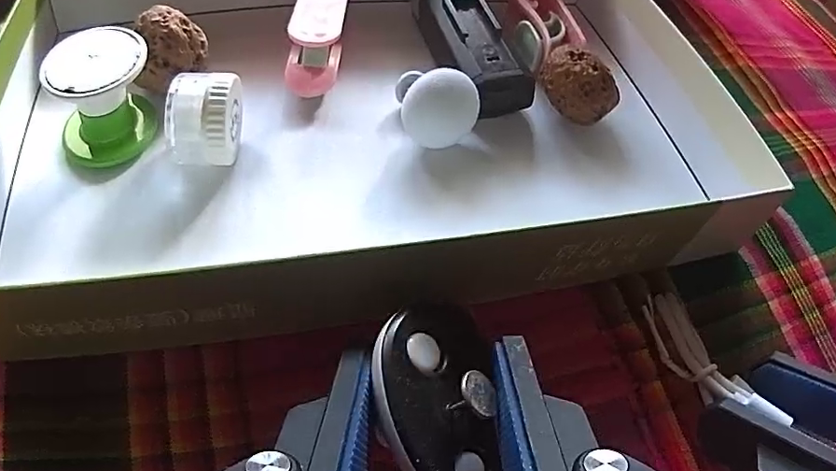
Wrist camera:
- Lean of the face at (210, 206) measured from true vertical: 89°
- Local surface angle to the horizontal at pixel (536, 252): 89°
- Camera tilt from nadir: 37°
